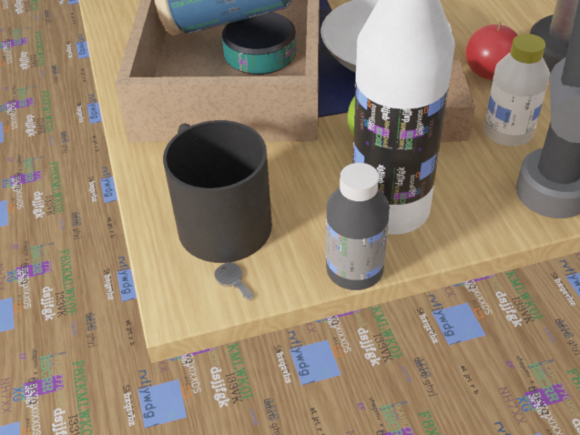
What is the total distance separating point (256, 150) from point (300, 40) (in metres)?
0.280

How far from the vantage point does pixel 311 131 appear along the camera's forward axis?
2.610 feet

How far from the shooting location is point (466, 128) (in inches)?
31.05

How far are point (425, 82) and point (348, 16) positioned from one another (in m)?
0.350

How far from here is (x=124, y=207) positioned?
2.467ft

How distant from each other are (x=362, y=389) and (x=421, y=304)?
0.830 feet

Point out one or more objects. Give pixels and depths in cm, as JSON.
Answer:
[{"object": "bottle", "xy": [517, 92], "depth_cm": 74.5}, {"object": "key", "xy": [232, 278], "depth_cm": 68.3}, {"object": "mug", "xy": [224, 210], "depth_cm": 65.1}]

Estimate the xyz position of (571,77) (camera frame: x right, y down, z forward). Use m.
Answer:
(0.230, -0.114, 0.631)

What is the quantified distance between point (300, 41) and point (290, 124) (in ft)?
0.581

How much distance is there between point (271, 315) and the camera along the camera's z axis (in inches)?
26.04

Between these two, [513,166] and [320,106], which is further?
[320,106]

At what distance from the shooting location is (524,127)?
30.61 inches

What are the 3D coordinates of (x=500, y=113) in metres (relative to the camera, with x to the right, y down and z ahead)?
(0.210, -0.104, 0.772)

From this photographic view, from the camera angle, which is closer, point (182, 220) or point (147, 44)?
point (182, 220)

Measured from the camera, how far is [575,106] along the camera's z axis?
63.3cm

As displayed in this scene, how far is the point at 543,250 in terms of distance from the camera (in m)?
0.710

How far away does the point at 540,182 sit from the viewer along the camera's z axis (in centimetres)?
70.9
